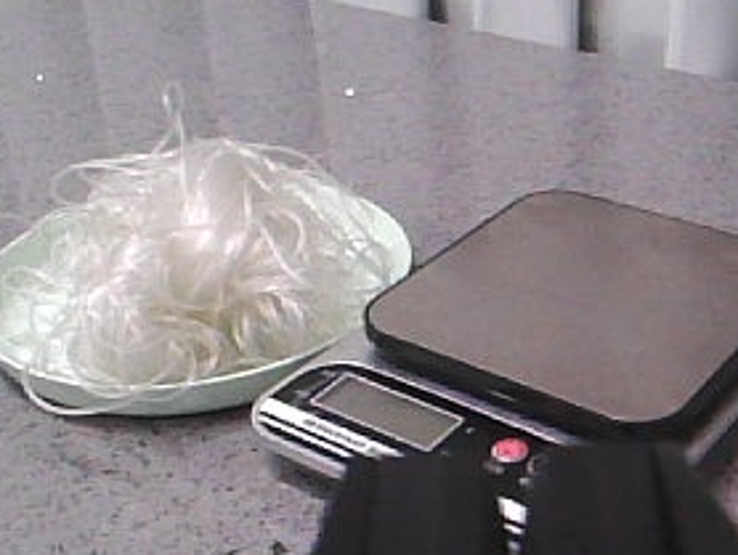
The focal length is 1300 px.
nearer to lens (the surface at 386,173 / the surface at 94,503): surface at 94,503
Euclidean the surface at 577,163–the vermicelli at 187,264 (cm): 27.1
estimated depth of the scale at 585,306 (cm): 49.8
